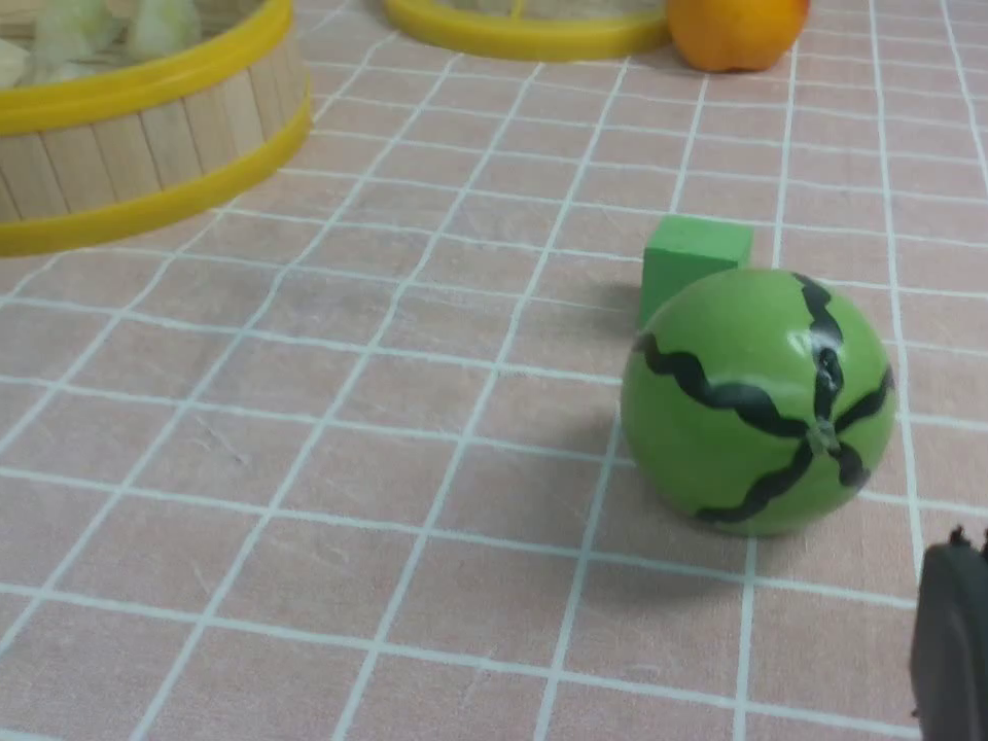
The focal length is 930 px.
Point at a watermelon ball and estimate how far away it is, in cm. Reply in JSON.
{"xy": [756, 379], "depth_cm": 23.9}
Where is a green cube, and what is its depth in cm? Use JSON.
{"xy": [697, 248], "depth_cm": 33.9}
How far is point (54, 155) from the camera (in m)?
0.37
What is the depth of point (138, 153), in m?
0.39
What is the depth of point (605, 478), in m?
0.31
